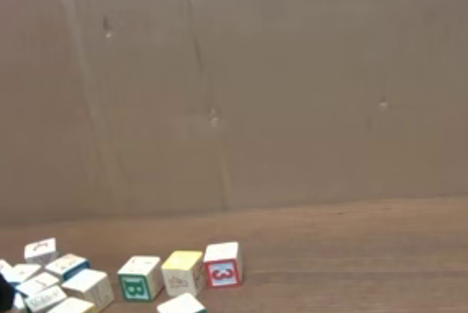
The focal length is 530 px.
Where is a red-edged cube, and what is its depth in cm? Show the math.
Position in the image: (223, 258)
Endpoints: (222, 243), (222, 285)
Apparent span = 285 - 243 = 42 px
Real span ≈ 3.9 cm
Distance = focal length × real span / apparent span = 530 × 3.9 / 42 = 49.2 cm
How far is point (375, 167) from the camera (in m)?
0.607
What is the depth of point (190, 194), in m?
0.653
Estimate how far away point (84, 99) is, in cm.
62.0
